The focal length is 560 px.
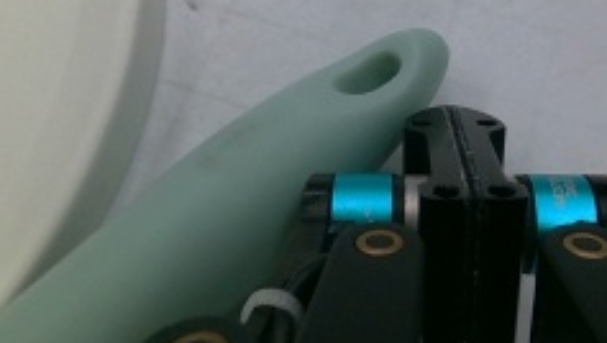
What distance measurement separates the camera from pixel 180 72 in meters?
0.121

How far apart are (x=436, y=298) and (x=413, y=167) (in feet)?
0.076

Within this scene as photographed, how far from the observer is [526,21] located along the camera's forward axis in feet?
0.382

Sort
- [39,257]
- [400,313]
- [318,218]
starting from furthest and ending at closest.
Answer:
[39,257], [318,218], [400,313]

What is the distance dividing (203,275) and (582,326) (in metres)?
0.049

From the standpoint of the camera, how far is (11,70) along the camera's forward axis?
0.371 ft

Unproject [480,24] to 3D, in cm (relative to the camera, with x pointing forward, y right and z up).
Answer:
(11.7, 3.9, 3.3)

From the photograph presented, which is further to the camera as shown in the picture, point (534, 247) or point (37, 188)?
point (37, 188)

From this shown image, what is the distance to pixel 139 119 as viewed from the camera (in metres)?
0.116

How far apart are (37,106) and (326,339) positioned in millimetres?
80

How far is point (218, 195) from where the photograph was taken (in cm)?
8.3

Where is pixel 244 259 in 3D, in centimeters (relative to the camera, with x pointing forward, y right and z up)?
(8.3, -0.8, -1.3)

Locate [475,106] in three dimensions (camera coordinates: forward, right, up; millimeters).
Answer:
(112, 36, 14)

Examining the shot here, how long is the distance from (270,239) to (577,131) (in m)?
0.069

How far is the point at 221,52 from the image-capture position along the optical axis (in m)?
0.121

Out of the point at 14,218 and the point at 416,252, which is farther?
the point at 14,218

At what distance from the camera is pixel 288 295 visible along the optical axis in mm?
68

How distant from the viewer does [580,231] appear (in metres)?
0.069

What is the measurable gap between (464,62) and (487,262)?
5.6 centimetres

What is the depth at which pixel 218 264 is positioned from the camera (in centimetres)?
8.1

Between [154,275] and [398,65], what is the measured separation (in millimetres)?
51

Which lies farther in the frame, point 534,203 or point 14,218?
point 14,218

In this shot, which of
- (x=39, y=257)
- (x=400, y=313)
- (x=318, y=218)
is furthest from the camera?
(x=39, y=257)
